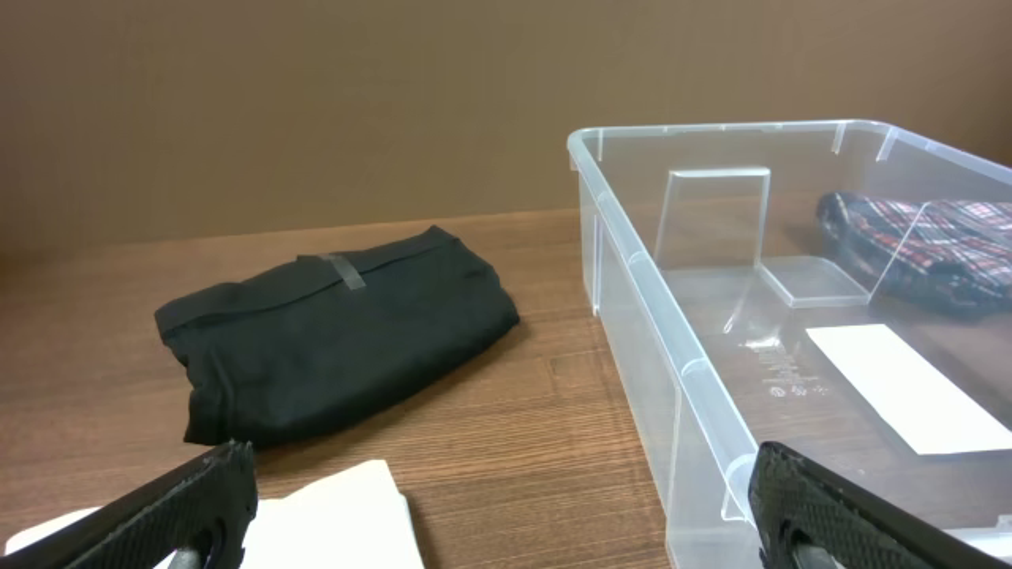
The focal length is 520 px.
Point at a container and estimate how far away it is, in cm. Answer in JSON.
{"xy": [761, 226], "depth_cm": 48.5}
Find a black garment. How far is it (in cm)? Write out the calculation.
Location: (304, 348)
Edge pixels: (193, 384), (498, 283)
Size in the image = sqrt((498 - 193)^2 + (384 - 283)^2) = 321 px
True size: about 22.2 cm
Distance = focal length * true size / size in the image = 520 * 22.2 / 321 = 36.0 cm
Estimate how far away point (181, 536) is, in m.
0.074
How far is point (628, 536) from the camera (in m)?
0.265
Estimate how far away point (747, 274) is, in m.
0.482
